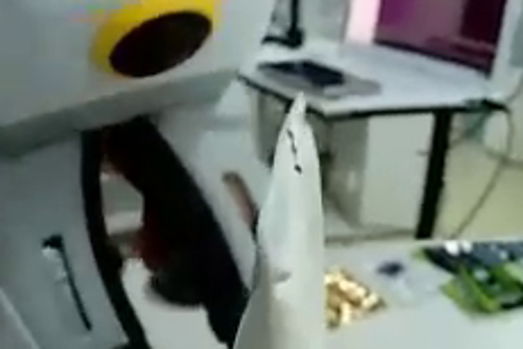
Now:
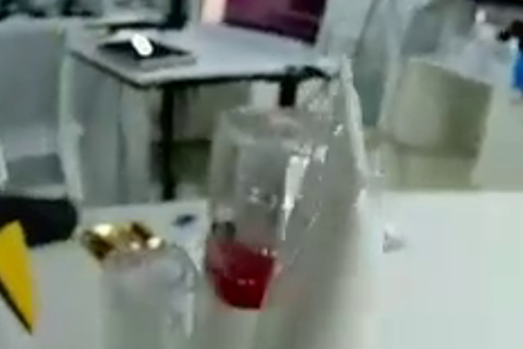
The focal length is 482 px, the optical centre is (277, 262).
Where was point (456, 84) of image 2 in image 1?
out of view
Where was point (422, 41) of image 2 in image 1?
out of view
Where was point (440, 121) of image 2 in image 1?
out of view
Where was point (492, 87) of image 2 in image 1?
out of view
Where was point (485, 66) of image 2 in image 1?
out of view
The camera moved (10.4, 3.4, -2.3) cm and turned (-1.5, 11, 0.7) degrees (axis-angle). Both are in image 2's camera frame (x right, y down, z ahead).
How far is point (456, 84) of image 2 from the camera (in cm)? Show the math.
In image 1: out of view, so can't triangulate
Depth by eye ≈ 311.2 cm
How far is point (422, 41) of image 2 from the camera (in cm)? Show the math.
In image 1: out of view, so can't triangulate
Depth by eye ≈ 352.1 cm
